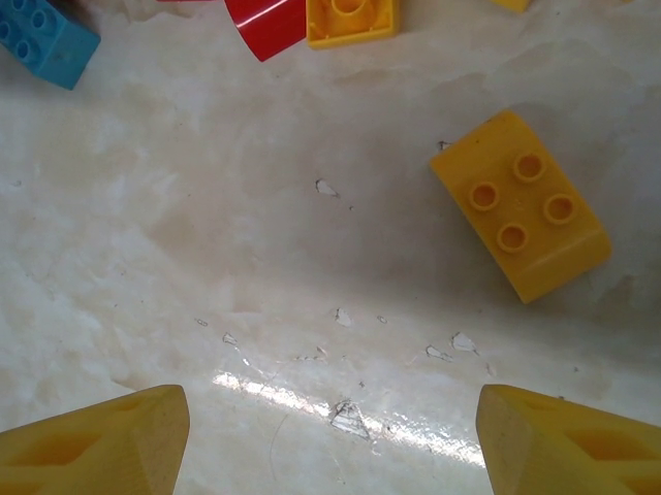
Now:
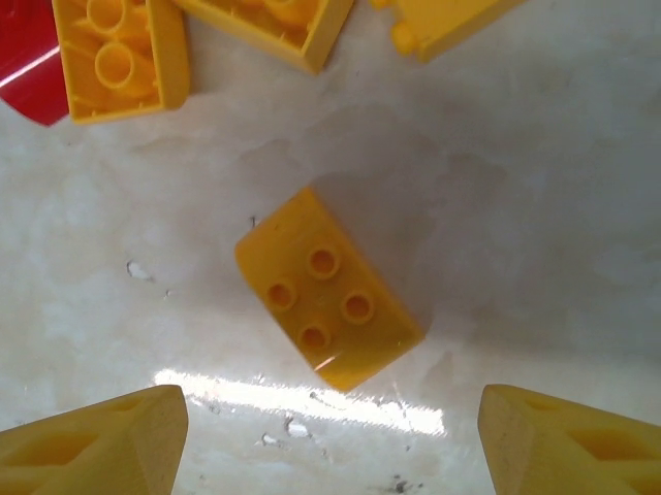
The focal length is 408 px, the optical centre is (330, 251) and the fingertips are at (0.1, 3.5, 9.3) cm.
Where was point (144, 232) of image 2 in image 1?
[335, 153]
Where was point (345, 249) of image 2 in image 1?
[549, 158]
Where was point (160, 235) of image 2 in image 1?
[350, 156]
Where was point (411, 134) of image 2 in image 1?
[607, 68]
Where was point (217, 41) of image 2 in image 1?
out of view
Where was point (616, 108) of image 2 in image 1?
out of view
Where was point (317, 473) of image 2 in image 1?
[478, 387]
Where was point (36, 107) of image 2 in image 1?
[262, 42]
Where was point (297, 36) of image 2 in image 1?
out of view
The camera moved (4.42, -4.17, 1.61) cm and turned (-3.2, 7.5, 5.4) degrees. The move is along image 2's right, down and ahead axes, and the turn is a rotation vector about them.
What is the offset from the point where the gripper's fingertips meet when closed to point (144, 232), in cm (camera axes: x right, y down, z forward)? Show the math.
Same point in image 1: (335, 153)
Lens distortion: small
Without the rotation = (335, 153) rotated by (3.2, -7.5, -5.4) degrees = (270, 130)
Shift in x = 270 - 144 = 126 px
Pixels from centre = 270 - 330 = -60 px
Depth = (focal length · move right - pixels from centre · move ahead) / shift = (408 · 4.42 - (-60) · 1.61) / 126 = (1803.36 - (-96.6)) / 126 = 1899.96 / 126 = 15.1 cm
Right of the camera = (x - centre x) · depth / focal length = (144 - 330) · 15.1 / 408 = -6.9 cm
Down from the camera = (y - centre y) · depth / focal length = (232 - 251) · 15.1 / 408 = -0.7 cm
From the fingertips = (right, down, depth) - fingertips = (-6.9, -0.7, 15.1) - (0.1, 3.5, 9.3) = (-7.0, -4.2, 5.8) cm
Between the fingers? no
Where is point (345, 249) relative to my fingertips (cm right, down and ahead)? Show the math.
Same point in image 1: (549, 158)
Lens distortion: small
Without the rotation = (549, 158) rotated by (3.2, -7.5, -5.4) degrees = (477, 123)
Shift in x = 477 - 345 = 132 px
Pixels from centre = 477 - 330 = 147 px
Depth = (focal length · move right - pixels from centre · move ahead) / shift = (408 · 4.42 - 147 · 1.61) / 132 = (1803.36 - 236.67) / 132 = 1566.69 / 132 = 11.9 cm
Right of the camera = (x - centre x) · depth / focal length = (345 - 330) · 11.9 / 408 = 0.4 cm
Down from the camera = (y - centre y) · depth / focal length = (249 - 251) · 11.9 / 408 = -0.1 cm
From the fingertips = (right, down, depth) - fingertips = (0.4, -0.1, 11.9) - (0.1, 3.5, 9.3) = (0.3, -3.6, 2.6) cm
Between the fingers? no
